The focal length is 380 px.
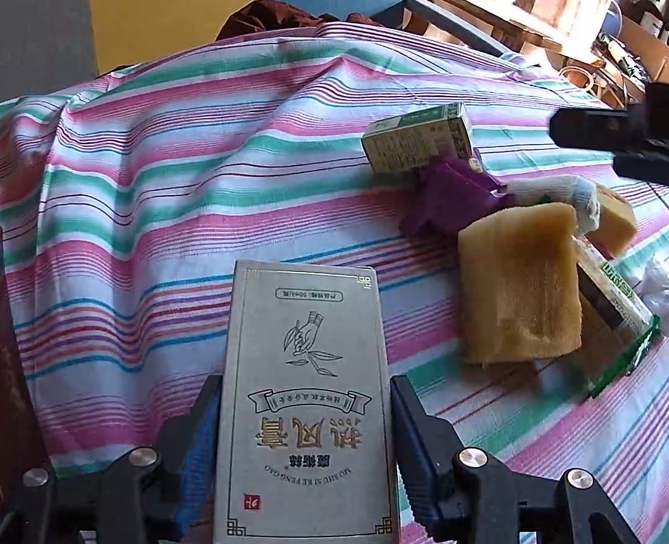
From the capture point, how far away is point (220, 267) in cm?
18.8

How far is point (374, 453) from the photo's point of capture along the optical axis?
0.316 feet

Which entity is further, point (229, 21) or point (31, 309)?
point (229, 21)

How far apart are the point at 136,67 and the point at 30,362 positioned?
1.310 ft

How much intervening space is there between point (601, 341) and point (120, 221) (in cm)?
29.6

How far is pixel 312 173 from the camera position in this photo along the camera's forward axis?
249 mm

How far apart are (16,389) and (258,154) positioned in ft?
0.652

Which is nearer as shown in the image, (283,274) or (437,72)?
(283,274)

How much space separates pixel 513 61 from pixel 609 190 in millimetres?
439

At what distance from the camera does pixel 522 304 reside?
0.514ft

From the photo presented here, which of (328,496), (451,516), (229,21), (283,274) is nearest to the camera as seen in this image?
(451,516)

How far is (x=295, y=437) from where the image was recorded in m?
0.095

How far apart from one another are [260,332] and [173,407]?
2.49 inches

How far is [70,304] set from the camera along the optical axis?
150 millimetres

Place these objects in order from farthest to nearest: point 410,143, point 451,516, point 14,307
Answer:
point 410,143 > point 14,307 > point 451,516

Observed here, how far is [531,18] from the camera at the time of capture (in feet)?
3.008

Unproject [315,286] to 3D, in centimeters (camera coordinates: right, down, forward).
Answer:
(-0.6, 0.5, 12.9)

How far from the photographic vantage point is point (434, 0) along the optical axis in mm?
942

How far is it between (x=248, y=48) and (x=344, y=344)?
0.994 ft

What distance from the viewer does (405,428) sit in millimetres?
90

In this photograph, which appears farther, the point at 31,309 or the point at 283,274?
the point at 31,309

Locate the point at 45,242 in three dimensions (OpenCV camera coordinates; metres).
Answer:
(-0.161, -0.018, 0.167)

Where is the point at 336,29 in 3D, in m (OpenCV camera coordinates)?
(0.007, -0.267, 0.355)
